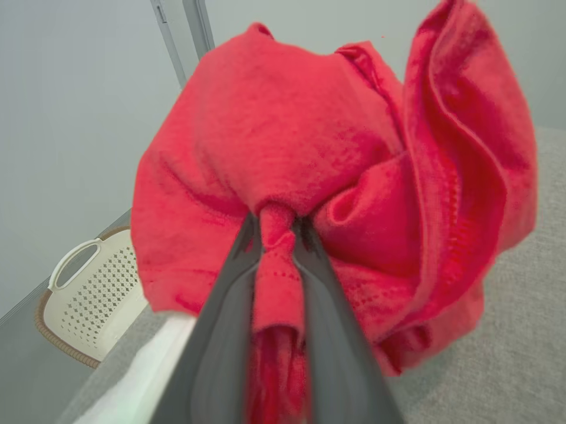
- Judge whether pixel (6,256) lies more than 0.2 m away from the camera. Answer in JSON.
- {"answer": true}
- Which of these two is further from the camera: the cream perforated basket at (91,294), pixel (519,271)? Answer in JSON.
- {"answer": "cream perforated basket at (91,294)"}
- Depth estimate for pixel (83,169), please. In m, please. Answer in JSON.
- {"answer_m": 0.578}
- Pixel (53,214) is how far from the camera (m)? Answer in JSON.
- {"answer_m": 0.548}
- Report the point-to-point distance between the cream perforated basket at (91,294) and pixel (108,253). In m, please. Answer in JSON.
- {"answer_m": 0.082}
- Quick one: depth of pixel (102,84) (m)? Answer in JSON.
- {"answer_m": 0.565}
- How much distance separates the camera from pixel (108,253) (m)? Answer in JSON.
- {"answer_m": 0.556}
